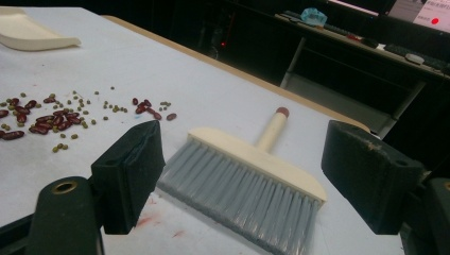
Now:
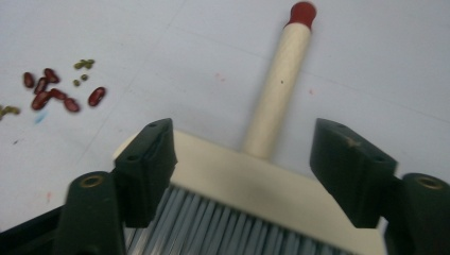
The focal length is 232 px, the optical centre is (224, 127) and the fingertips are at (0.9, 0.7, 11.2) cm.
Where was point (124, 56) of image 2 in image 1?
[187, 106]
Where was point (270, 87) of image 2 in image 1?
[267, 131]
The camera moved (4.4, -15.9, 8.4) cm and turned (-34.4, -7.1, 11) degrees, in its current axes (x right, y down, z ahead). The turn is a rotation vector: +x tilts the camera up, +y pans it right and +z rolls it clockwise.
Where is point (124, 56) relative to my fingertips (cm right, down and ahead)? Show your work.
Same point in image 1: (187, 106)
Lens distortion: small
Corrected for the turn = (187, 106) rotated by (34.4, 7.1, -11) degrees = (190, -54)
Disparity in y = -54 - 56 = -110 px
Pixels from centre = -54 - 127 = -181 px
Depth = (focal length · move down - pixels from centre · move ahead) / disparity = (232 · (-15.9) - (-181) · 8.4) / (-110) = (-3688.8 - (-1520.4)) / (-110) = -2168.4 / (-110) = 19.7 cm
Right of the camera = (x - centre x) · depth / focal length = (124 - 224) · 19.7 / 232 = -8.5 cm
Down from the camera = (y - centre y) · depth / focal length = (56 - 127) · 19.7 / 232 = -6.0 cm
Offset = (right, down, depth) - fingertips = (-8.5, -6.0, 19.7) - (0.9, 0.7, 11.2) = (-9.4, -6.7, 8.5) cm
Between the fingers? no
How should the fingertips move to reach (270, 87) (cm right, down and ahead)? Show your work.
Same point in image 1: (267, 131)
Lens distortion: small
Corrected for the turn = (267, 131) rotated by (34.4, 7.1, -11) degrees = (295, -43)
Disparity in y = -43 - 87 = -130 px
Pixels from centre = -43 - 127 = -170 px
Depth = (focal length · move down - pixels from centre · move ahead) / disparity = (232 · (-15.9) - (-170) · 8.4) / (-130) = (-3688.8 - (-1428)) / (-130) = -2260.8 / (-130) = 17.4 cm
Right of the camera = (x - centre x) · depth / focal length = (270 - 224) · 17.4 / 232 = 3.4 cm
Down from the camera = (y - centre y) · depth / focal length = (87 - 127) · 17.4 / 232 = -3.0 cm
Offset = (right, down, depth) - fingertips = (3.4, -3.0, 17.4) - (0.9, 0.7, 11.2) = (2.5, -3.7, 6.2) cm
Between the fingers? no
